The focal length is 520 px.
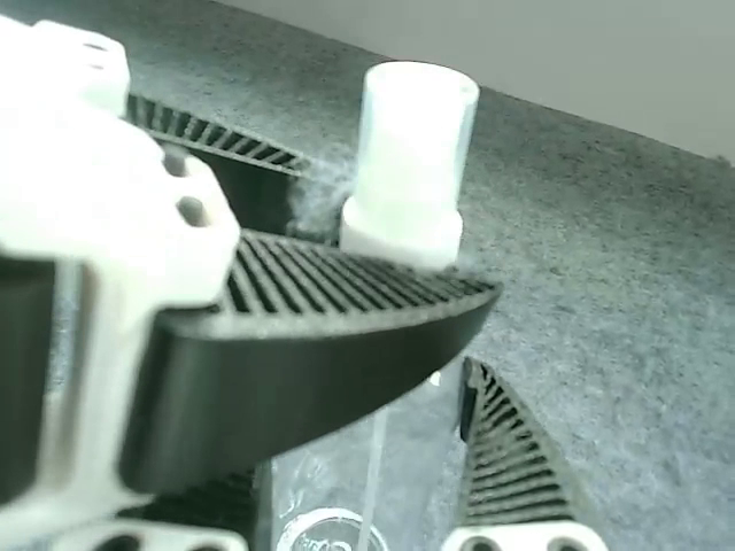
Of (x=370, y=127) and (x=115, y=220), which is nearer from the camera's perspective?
(x=115, y=220)

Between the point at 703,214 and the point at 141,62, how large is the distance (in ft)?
1.407

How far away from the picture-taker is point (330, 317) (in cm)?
6.3

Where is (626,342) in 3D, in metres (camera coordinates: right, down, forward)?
(0.117, 0.032, 0.247)

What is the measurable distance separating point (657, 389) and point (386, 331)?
0.207 m

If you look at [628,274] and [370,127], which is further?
[628,274]

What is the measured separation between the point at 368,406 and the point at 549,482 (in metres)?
0.034

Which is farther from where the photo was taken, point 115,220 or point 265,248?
point 265,248

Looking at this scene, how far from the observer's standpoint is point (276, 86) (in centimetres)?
40.9

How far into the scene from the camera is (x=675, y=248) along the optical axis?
302mm

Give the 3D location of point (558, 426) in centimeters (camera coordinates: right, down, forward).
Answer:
(7.3, 6.1, 21.2)

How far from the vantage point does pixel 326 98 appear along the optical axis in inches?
15.85

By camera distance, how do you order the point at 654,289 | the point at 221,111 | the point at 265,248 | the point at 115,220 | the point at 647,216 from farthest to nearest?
the point at 221,111
the point at 647,216
the point at 654,289
the point at 265,248
the point at 115,220

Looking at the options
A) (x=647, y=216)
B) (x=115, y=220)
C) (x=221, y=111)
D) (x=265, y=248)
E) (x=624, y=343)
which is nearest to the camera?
(x=115, y=220)

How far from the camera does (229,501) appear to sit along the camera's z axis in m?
0.077

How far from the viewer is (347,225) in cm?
9.2

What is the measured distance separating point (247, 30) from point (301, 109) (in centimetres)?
16.0

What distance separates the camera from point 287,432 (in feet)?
0.198

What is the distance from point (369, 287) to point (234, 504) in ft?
0.123

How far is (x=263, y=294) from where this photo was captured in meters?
0.062

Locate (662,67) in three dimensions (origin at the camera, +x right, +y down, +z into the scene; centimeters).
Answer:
(19.8, -14.7, 36.4)

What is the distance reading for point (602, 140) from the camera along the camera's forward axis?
15.19 inches

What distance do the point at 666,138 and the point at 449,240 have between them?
37.0 centimetres
